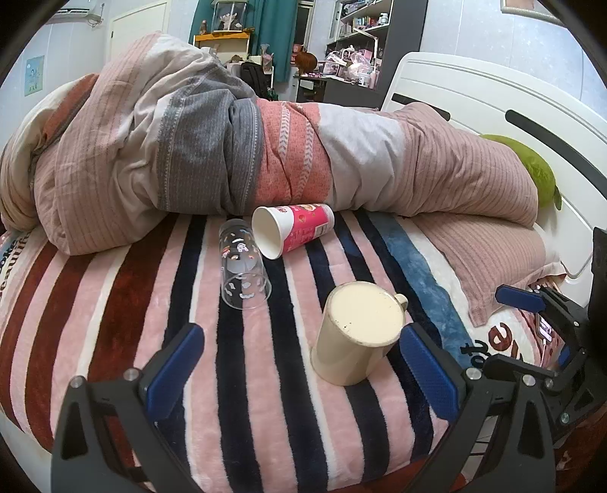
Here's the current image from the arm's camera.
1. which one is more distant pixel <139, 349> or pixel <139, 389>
Pixel <139, 349>
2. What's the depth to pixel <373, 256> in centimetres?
Roughly 40.0 cm
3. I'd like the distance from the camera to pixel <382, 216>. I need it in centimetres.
Roughly 50.2 cm
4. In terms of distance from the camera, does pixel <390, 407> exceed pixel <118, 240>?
No
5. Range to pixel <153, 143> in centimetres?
Roughly 23.5 cm
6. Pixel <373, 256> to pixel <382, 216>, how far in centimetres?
Roughly 14.7 cm
